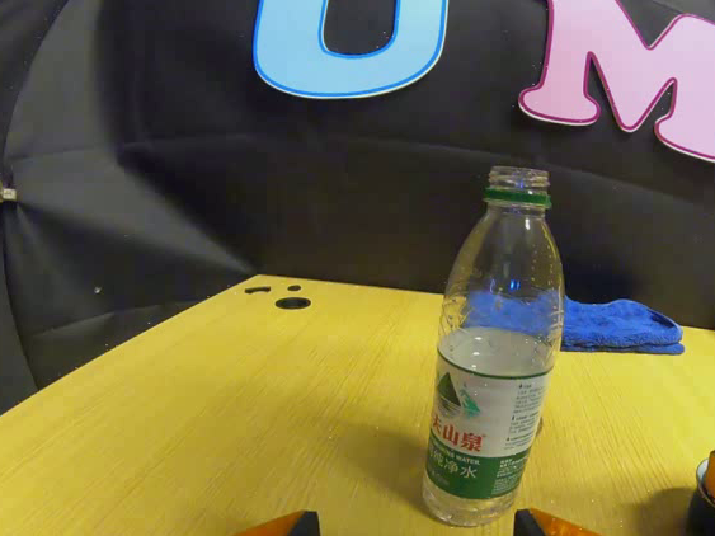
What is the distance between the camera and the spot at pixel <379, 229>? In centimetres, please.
Estimated at 60.1 cm.

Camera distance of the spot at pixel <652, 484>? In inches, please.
Depth: 8.0 in.

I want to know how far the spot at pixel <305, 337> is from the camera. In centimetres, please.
It's about 46.7 cm away.

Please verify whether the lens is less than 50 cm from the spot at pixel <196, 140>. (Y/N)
N

